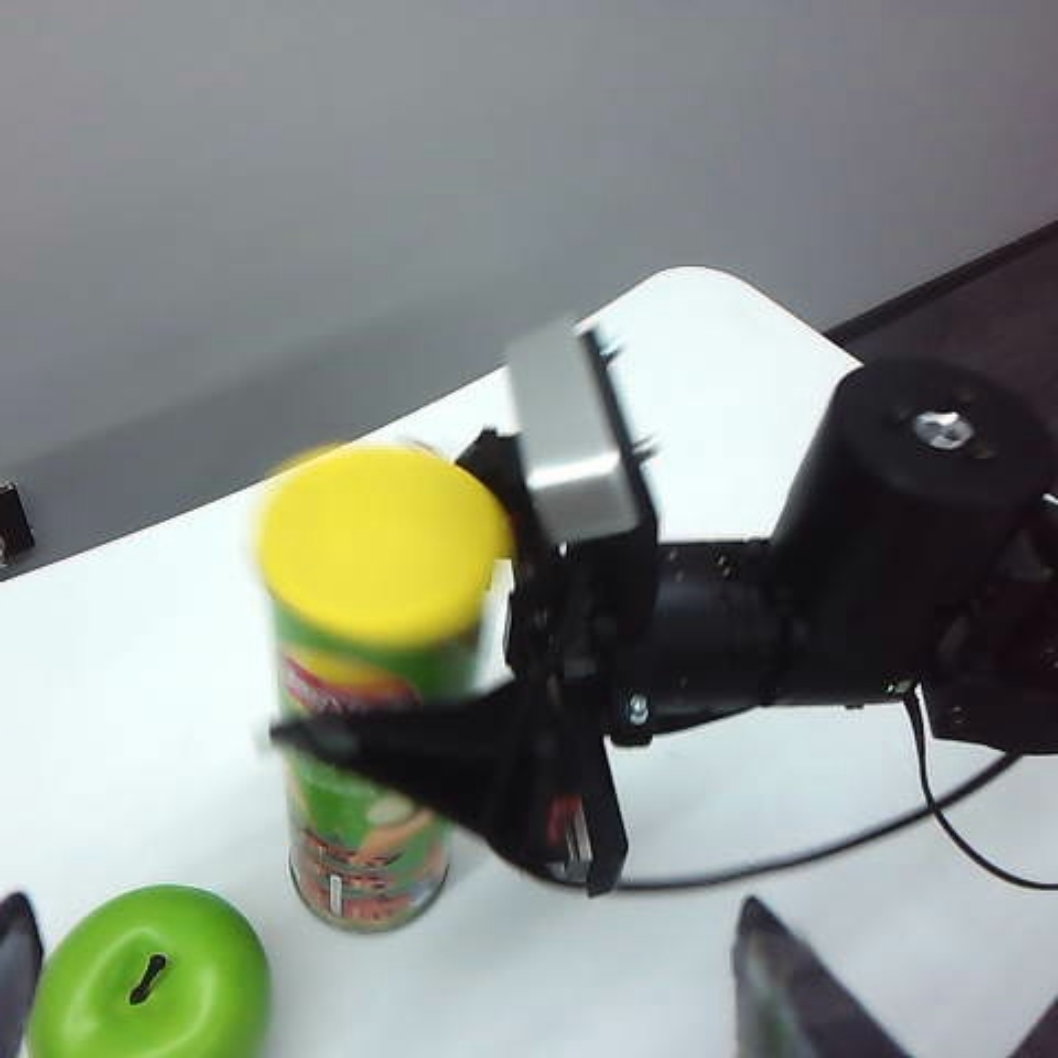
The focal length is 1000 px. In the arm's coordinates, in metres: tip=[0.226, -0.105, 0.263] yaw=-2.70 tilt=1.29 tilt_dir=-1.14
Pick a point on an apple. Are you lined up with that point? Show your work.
Apple: pixel (153, 979)
Where the gripper would land if it went straight down: below the picture
Error right in the picture ≈ -0.093 m
Error up in the picture ≈ 0.091 m
Picture right, in the arm's axes = (cos(yaw), sin(yaw)) = (cos(-2.70), sin(-2.70)) = (-0.904, -0.427)
Picture up, in the arm's axes = (-sin(yaw), cos(yaw)) = (0.427, -0.904)
Move = error right × picture right + error up × picture up = -0.093 × (-0.904, -0.427) + 0.091 × (0.427, -0.904) = (0.123, -0.043) m
Target = tip + move = (0.226, -0.105) + (0.123, -0.043) = (0.349, -0.148) m
Length of the move = √(0.123² + (-0.043)²) = 0.130 m
Lined up (within 0.02 m)? 0.130 ≥ 0.02, so no
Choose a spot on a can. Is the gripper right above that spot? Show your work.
Can: pixel (373, 827)
Where the gripper would land if it went straight down: below the picture
Error right in the picture ≈ -0.020 m
Error up in the picture ≈ 0.123 m
Picture right, in the arm's axes = (cos(yaw), sin(yaw)) = (cos(-2.70), sin(-2.70)) = (-0.904, -0.427)
Picture up, in the arm's axes = (-sin(yaw), cos(yaw)) = (0.427, -0.904)
Move = error right × picture right + error up × picture up = -0.020 × (-0.904, -0.427) + 0.123 × (0.427, -0.904) = (0.071, -0.103) m
Target = tip + move = (0.226, -0.105) + (0.071, -0.103) = (0.297, -0.208) m
Length of the move = √(0.071² + (-0.103)²) = 0.125 m
Lined up (within 0.02 m)? 0.125 ≥ 0.02, so no
